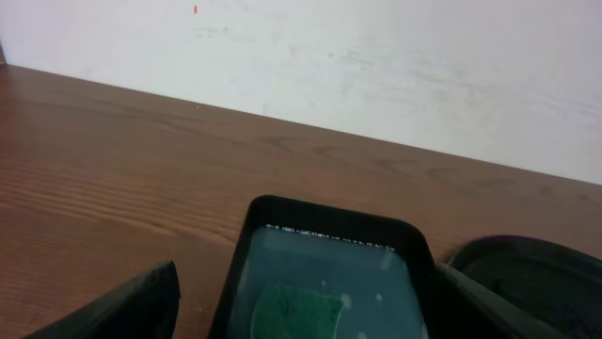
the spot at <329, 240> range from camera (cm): 33
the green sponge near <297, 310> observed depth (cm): 24
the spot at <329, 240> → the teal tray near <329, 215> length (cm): 3
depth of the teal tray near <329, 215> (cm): 32
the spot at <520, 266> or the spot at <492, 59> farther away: spot at <492, 59>
